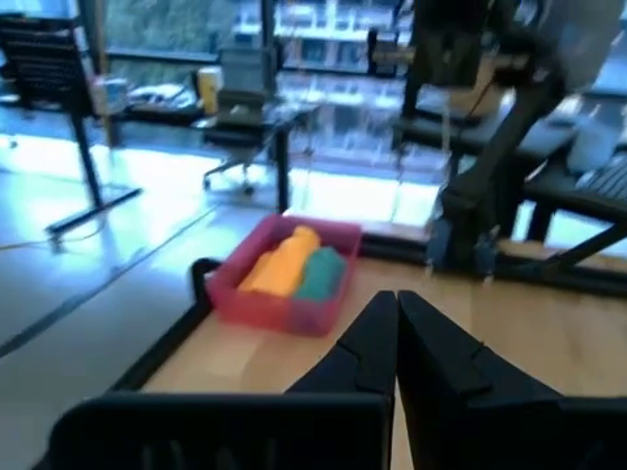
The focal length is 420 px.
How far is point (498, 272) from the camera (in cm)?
75.5
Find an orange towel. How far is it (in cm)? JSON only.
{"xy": [278, 265], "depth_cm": 68.7}
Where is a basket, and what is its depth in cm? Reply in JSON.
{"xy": [264, 313], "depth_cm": 59.6}
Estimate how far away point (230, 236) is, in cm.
266.9
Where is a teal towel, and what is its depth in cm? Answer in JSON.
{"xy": [320, 273], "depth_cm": 66.3}
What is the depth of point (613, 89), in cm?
298.5
